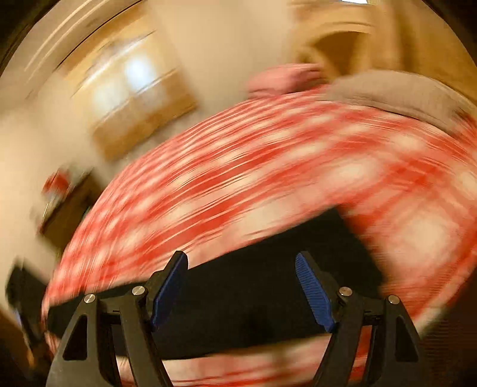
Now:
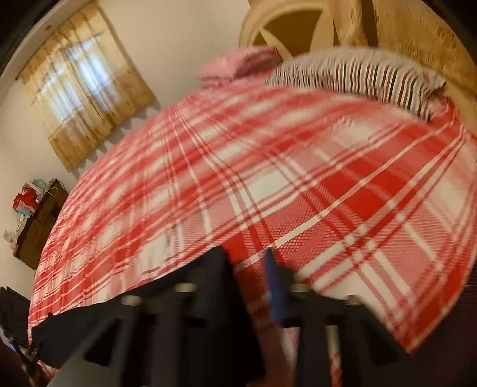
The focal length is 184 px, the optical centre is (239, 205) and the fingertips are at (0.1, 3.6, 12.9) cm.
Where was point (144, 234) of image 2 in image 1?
[233, 208]
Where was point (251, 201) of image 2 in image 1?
[344, 184]
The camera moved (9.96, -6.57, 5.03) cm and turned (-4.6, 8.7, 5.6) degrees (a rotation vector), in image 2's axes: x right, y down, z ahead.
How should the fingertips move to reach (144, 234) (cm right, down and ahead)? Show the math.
In image 1: (233, 208)
Lens distortion: too large to triangulate
Estimated depth ≈ 28.0 cm
Right of the camera ≈ -16.3 cm
Down from the camera ≈ 4.9 cm
From the fingertips = (right, down, depth) - fingertips = (-16.3, 4.9, 28.0) - (0.1, 3.6, 12.9) = (-16.4, 1.3, 15.1) cm
Between the fingers? no
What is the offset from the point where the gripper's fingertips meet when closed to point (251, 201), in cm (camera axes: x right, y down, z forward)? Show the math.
In image 1: (344, 184)
Lens distortion: too large to triangulate
Estimated depth ≈ 20.8 cm
Right of the camera = (x - centre x) * depth / focal length = (251 - 239) * 20.8 / 184 = 1.4 cm
Down from the camera = (y - centre y) * depth / focal length = (201 - 205) * 20.8 / 184 = -0.5 cm
From the fingertips = (right, down, depth) - fingertips = (1.4, -0.5, 20.8) - (0.1, 3.6, 12.9) = (1.3, -4.1, 7.9) cm
Between the fingers? no
